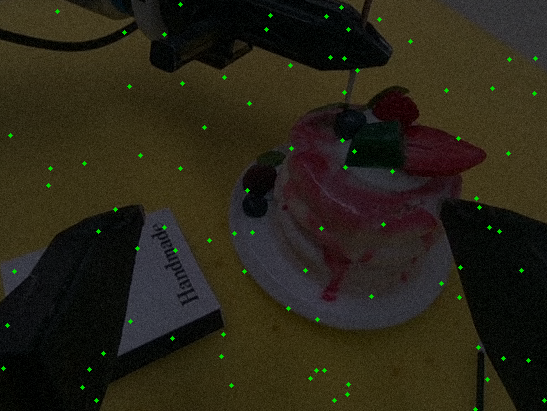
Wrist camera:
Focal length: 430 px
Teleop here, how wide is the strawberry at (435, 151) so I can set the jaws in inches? 1.2 inches
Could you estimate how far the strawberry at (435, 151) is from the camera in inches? 7.0 inches
